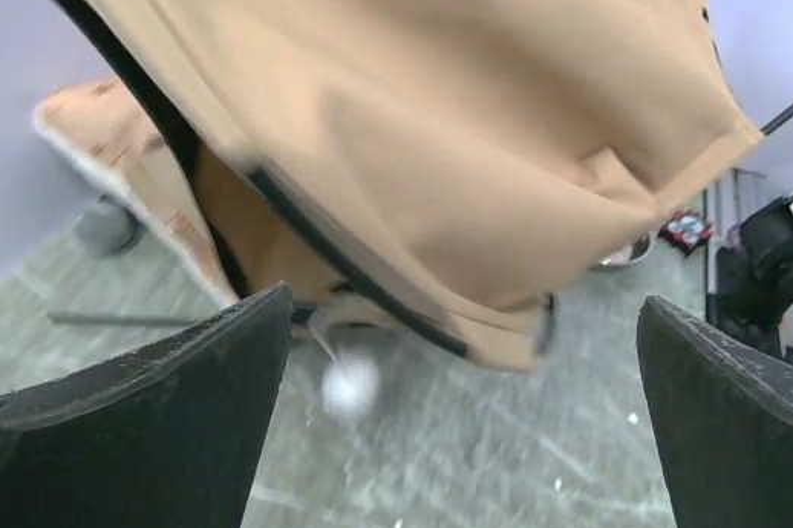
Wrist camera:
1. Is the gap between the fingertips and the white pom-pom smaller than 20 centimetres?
No.
